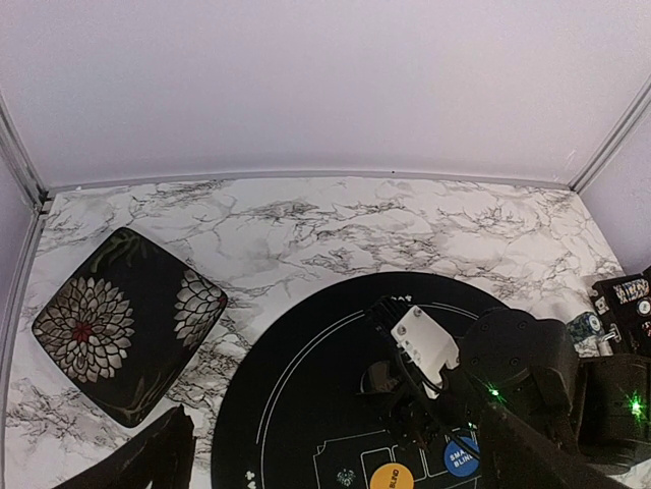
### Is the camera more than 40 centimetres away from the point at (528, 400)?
no

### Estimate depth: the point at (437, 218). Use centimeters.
54.6

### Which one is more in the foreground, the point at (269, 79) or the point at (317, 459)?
point at (317, 459)

